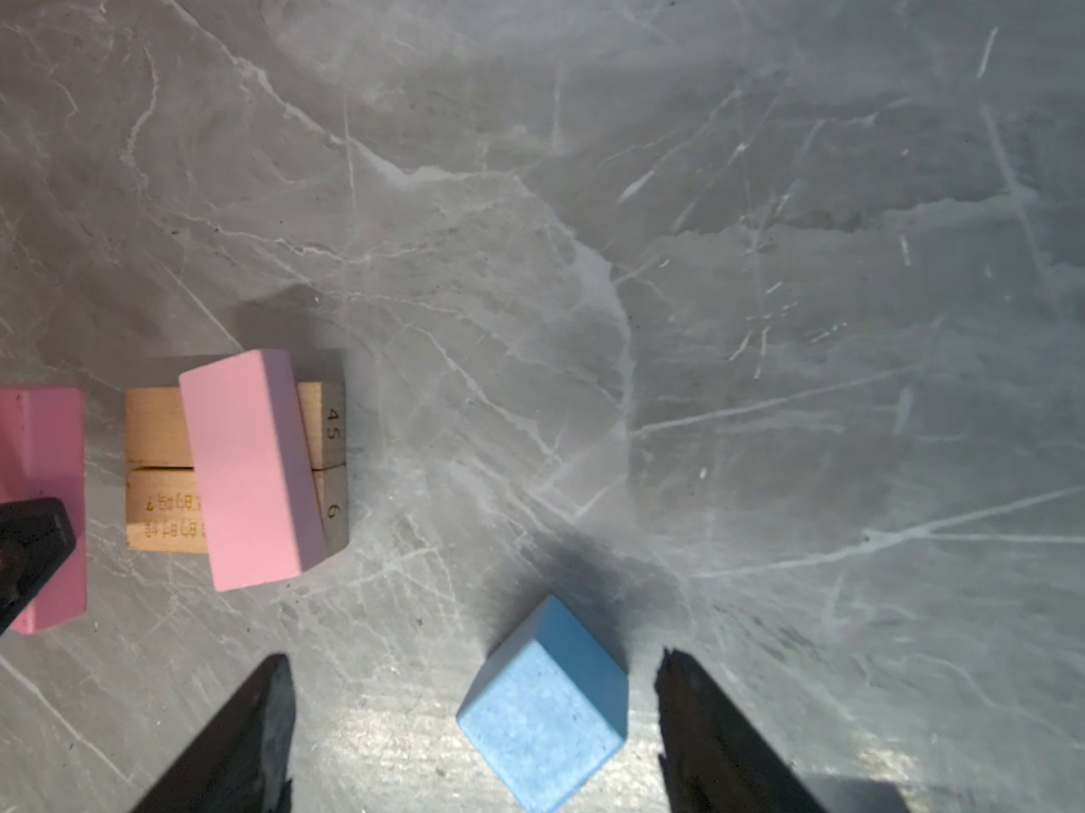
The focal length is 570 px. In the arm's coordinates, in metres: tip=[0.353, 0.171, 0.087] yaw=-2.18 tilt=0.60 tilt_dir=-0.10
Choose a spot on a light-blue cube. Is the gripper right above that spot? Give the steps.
Light-blue cube: pixel (549, 696)
Going straight down, the gripper lands at: (550, 557)
Error right in the image ≈ 0.005 m
Error up in the image ≈ -0.022 m
Image right, in the arm's axes = (cos(yaw), sin(yaw)) = (cos(-2.18), sin(-2.18)) = (-0.572, -0.820)
Image up, in the arm's axes = (-sin(yaw), cos(yaw)) = (0.820, -0.572)
Move = error right × image right + error up × image up = 0.005 × (-0.572, -0.820) + (-0.022) × (0.820, -0.572) = (-0.021, 0.008) m
Goal = tip + move = (0.353, 0.171) + (-0.021, 0.008) = (0.332, 0.179) m
Length of the move = √((-0.021)² + 0.008²) = 0.022 m
Lined up (within 0.02 m)? 0.022 ≥ 0.02, so no
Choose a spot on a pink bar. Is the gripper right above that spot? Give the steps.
Pink bar: pixel (244, 425)
Going straight down, the gripper lands at: (550, 557)
Error right in the image ≈ -0.081 m
Error up in the image ≈ 0.036 m
Image right, in the arm's axes = (cos(yaw), sin(yaw)) = (cos(-2.18), sin(-2.18)) = (-0.572, -0.820)
Image up, in the arm's axes = (-sin(yaw), cos(yaw)) = (0.820, -0.572)
Move = error right × image right + error up × image up = -0.081 × (-0.572, -0.820) + 0.036 × (0.820, -0.572) = (0.076, 0.046) m
Goal = tip + move = (0.353, 0.171) + (0.076, 0.046) = (0.429, 0.217) m
Length of the move = √(0.076² + 0.046²) = 0.089 m
Lined up (within 0.02 m)? 0.089 ≥ 0.02, so no
